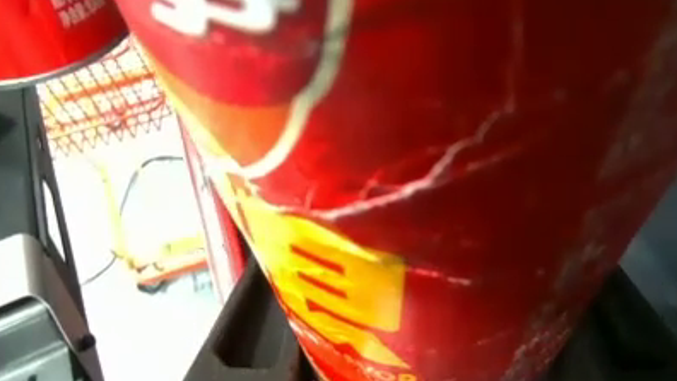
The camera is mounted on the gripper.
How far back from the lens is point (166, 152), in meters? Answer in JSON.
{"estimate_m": 1.42}

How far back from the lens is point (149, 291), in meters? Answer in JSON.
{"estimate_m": 1.21}

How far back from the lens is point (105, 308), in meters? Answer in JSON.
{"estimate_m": 1.21}

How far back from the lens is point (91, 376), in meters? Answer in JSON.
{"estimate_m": 0.36}

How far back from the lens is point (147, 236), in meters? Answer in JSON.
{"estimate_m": 1.28}

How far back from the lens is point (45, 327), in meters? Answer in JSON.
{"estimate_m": 0.36}

